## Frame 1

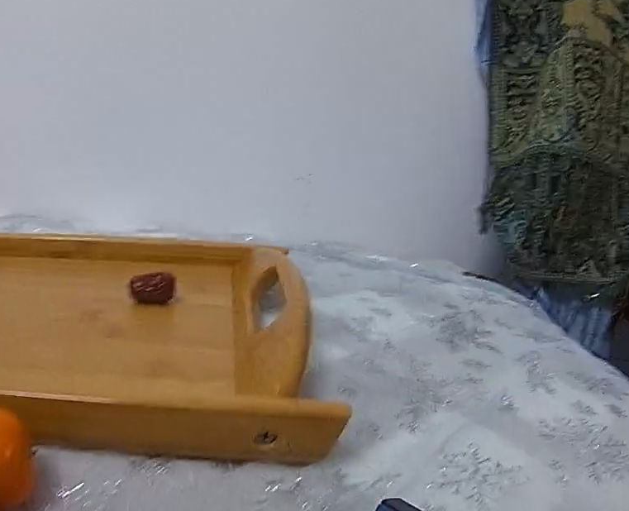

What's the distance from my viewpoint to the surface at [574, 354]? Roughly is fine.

43 centimeters.

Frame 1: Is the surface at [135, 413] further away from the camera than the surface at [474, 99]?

No.

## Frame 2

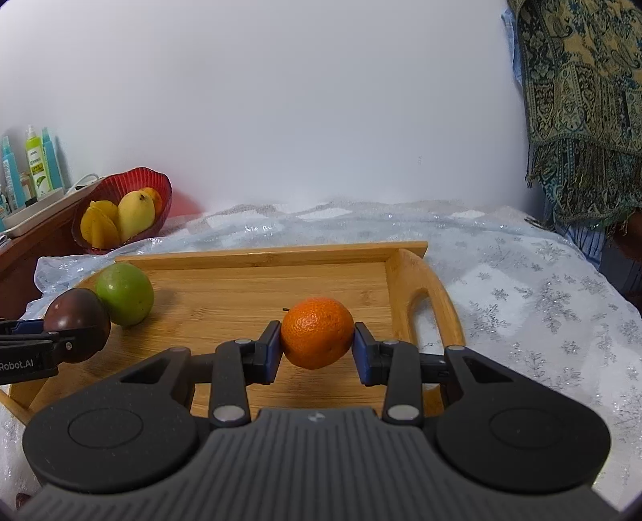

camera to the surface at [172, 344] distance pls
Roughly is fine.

22 centimeters.

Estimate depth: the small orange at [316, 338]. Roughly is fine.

12 centimeters.

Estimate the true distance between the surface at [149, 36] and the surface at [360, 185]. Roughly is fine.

57 centimeters.

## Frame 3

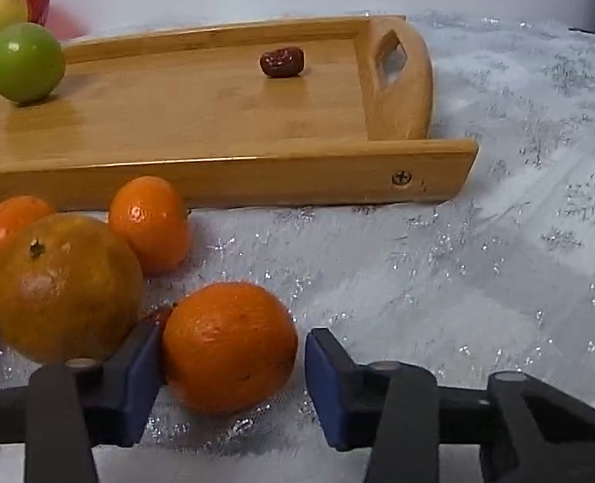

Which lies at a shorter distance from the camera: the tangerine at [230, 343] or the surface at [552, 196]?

The tangerine at [230, 343].

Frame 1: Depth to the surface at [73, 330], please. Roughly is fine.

32 centimeters.

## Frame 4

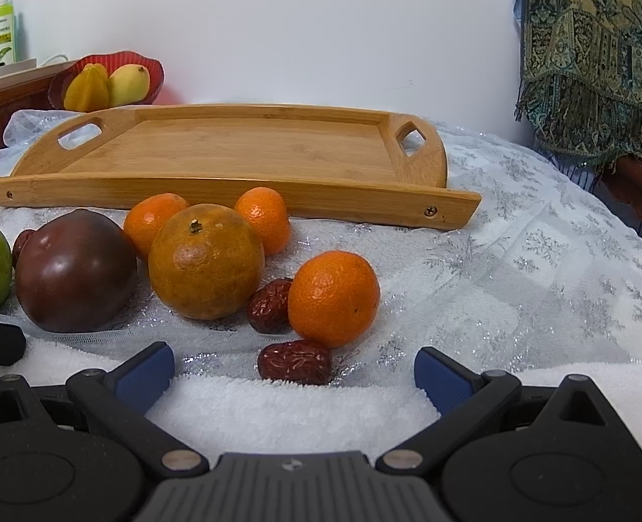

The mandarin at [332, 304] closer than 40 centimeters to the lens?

Yes.

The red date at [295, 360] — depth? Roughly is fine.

14 centimeters.

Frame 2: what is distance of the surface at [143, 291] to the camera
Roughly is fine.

24 centimeters.

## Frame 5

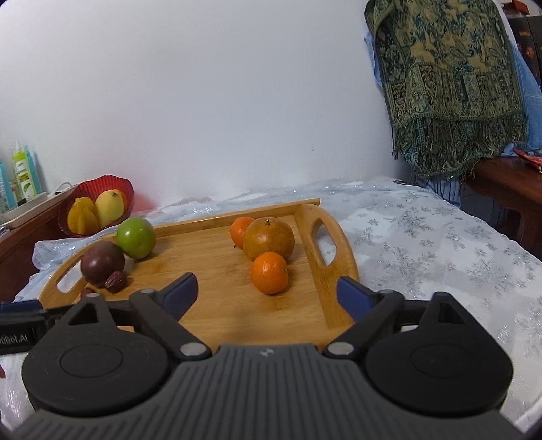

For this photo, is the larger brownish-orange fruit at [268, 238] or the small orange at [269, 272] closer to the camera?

The small orange.

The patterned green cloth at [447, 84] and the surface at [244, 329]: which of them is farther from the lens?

The patterned green cloth at [447, 84].

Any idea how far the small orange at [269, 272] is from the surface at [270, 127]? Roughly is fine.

50 centimeters.

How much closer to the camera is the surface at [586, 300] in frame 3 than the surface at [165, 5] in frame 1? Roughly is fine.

50 centimeters.

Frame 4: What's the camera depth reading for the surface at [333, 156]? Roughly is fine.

32 centimeters.

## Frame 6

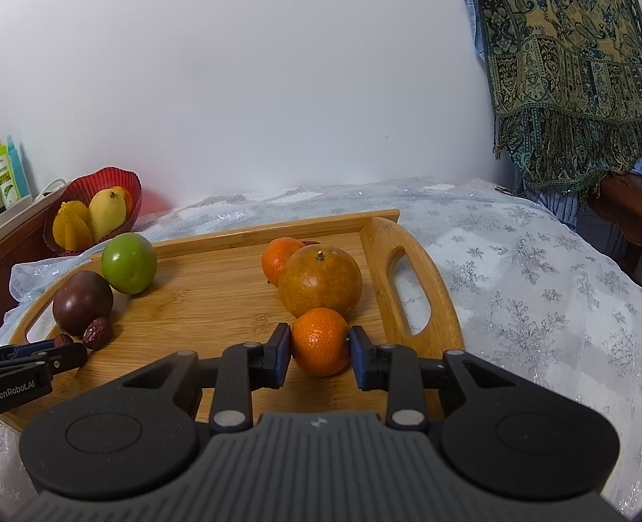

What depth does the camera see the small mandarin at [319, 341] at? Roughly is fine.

14 centimeters.

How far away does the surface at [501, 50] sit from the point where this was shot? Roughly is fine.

40 centimeters.

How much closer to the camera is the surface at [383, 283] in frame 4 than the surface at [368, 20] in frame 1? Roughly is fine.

54 centimeters.

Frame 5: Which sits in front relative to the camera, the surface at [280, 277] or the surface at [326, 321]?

The surface at [326, 321].

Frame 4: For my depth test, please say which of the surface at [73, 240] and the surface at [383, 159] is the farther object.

The surface at [383, 159].

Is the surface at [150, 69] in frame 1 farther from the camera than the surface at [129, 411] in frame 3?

Yes.

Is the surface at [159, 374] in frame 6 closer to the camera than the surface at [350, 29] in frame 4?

Yes.

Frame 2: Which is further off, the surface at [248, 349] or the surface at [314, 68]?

The surface at [314, 68].

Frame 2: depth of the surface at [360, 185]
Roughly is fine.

56 centimeters.

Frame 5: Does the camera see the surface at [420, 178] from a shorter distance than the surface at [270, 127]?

Yes.

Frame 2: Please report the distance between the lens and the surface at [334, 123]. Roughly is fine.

51 centimeters.

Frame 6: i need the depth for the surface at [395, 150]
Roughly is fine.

56 centimeters.

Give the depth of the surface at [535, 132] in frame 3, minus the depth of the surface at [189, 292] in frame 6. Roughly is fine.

4 centimeters.

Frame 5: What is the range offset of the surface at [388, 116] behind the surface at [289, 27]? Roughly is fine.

10 centimeters.

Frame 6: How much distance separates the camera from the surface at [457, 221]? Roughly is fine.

33 centimeters.

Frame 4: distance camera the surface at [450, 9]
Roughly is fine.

59 centimeters.

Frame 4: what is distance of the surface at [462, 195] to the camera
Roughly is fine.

22 centimeters.

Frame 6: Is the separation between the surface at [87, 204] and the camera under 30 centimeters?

No.

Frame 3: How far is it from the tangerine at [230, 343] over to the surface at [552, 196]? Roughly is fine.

18 centimeters.

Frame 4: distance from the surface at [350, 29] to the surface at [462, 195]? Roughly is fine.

57 centimeters.

